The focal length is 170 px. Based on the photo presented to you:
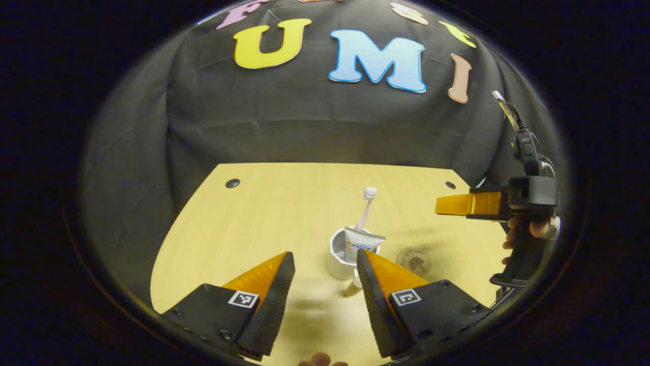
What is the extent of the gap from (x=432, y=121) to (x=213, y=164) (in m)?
1.118

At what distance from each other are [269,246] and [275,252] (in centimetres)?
2.5

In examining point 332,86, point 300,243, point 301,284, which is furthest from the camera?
point 332,86

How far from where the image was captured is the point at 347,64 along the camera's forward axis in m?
0.467

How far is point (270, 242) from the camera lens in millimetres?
354

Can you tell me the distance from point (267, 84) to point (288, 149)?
35.0 cm

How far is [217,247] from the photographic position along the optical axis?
1.026 ft

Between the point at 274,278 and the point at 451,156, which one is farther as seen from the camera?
the point at 451,156

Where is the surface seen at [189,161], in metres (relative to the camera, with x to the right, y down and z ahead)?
(-0.791, -0.151, 0.687)

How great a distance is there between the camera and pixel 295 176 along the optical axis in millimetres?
609

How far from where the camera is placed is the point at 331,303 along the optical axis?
229mm

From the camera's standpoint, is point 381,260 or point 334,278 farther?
point 334,278

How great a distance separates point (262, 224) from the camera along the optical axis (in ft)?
1.311

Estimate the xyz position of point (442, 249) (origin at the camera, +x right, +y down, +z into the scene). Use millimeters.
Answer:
(295, 186, 294)

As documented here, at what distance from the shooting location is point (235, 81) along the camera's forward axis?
495 millimetres

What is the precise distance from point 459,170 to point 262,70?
1160 millimetres

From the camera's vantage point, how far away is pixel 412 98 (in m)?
0.512
